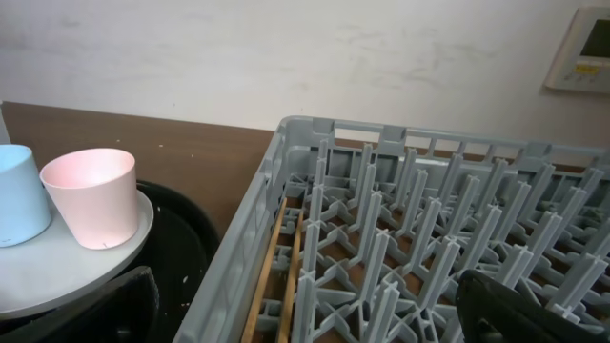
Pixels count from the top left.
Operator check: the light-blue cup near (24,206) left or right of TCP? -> Left.
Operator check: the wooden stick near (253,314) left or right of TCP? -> Left.
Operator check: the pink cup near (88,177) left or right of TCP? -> Left.
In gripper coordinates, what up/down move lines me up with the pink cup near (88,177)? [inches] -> Down: 2.7 in.
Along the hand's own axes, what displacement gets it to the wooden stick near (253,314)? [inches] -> Left: 1.6 in; down: 5.4 in; forward: 4.1 in.
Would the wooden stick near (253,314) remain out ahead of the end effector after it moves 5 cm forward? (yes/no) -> Yes.
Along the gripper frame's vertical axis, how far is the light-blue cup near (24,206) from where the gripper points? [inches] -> Down: 3.4 in.
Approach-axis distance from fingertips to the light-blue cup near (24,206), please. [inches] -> About 7.4 in.
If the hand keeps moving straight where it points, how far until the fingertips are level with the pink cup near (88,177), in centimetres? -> About 21.5 cm.
